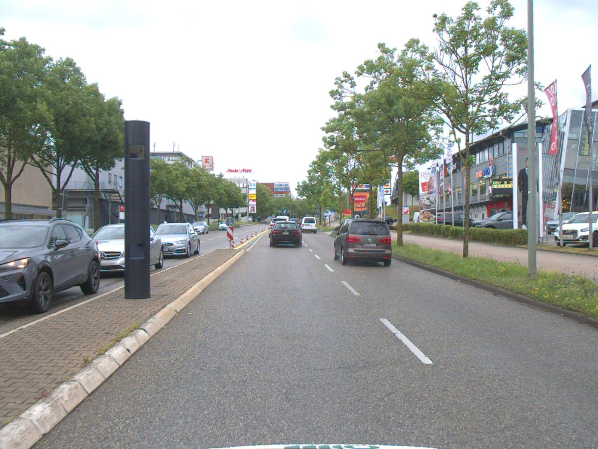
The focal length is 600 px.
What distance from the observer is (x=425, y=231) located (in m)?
50.2

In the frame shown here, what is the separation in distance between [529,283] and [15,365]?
37.8ft

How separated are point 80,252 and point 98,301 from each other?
1.63 m

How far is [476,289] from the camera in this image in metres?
14.4

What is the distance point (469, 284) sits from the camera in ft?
50.3

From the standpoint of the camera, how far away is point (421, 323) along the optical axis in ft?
30.1

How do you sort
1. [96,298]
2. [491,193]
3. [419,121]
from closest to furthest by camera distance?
[96,298]
[419,121]
[491,193]

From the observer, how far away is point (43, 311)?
9902 millimetres

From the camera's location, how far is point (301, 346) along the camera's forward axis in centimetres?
739

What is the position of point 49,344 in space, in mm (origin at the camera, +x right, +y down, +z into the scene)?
(-2809, 1284, 6797)

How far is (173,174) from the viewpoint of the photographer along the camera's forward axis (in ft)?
237

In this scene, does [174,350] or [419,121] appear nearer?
[174,350]

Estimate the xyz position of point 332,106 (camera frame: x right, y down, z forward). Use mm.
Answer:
(1701, -5704, 30666)

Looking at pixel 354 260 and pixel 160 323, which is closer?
pixel 160 323

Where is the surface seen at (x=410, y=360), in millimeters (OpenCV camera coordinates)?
(1239, 1440, 6698)

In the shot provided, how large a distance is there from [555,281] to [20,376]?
37.5 feet

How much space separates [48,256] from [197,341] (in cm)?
401

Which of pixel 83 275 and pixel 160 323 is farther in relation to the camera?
pixel 83 275

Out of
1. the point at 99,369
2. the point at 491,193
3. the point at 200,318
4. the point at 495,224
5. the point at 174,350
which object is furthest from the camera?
the point at 491,193

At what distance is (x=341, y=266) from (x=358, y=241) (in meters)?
1.08

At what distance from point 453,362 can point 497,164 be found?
7533cm

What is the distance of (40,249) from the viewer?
1021 cm

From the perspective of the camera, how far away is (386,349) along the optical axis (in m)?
7.30
